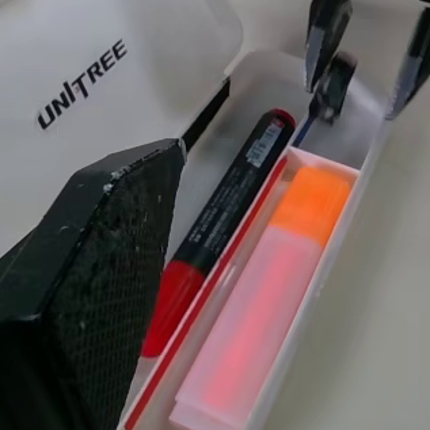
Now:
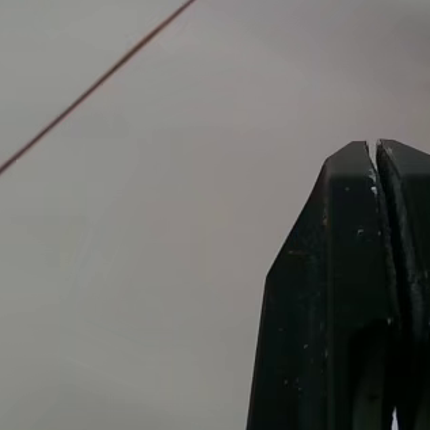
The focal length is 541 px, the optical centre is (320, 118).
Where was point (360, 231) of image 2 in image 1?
on the gripper
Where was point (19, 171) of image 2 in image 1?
out of view
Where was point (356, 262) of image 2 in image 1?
on the gripper
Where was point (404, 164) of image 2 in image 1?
on the gripper
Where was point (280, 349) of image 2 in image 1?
on the gripper
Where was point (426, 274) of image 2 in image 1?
on the gripper
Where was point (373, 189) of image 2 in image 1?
on the gripper
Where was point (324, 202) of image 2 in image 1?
on the gripper
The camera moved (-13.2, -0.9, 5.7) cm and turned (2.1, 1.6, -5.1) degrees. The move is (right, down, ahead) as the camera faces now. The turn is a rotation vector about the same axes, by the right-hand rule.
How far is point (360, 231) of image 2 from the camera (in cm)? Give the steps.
In image 1: it moves with the camera, so can't triangulate
Depth by eye ≈ 6.8 cm
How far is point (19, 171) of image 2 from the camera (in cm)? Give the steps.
In image 1: out of view, so can't triangulate
Depth by eye ≈ 17.4 cm
